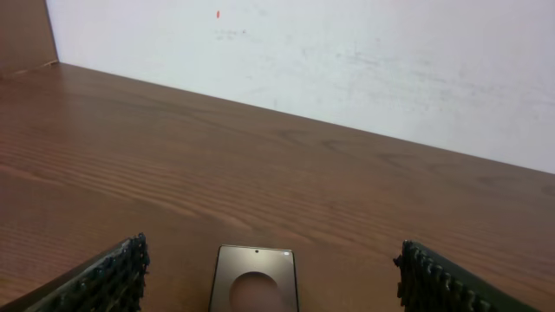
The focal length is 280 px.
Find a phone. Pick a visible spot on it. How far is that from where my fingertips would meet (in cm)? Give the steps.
Where the fingertips would meet: at (276, 255), depth ≈ 9.5 cm
Phone: at (255, 274), depth ≈ 26.9 cm
Ahead = object depth - fingertip depth = 26.9 - 9.5 = 17.4 cm
Right of the fingertips ≈ -2.2 cm
Down from the fingertips ≈ 7.9 cm
Distance = √(ahead² + right² + down²) = √(17.4² + (-2.2)² + 7.9²) = 19.2 cm
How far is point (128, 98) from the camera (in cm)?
53.3
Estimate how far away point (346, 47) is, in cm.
53.5
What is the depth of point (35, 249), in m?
0.25
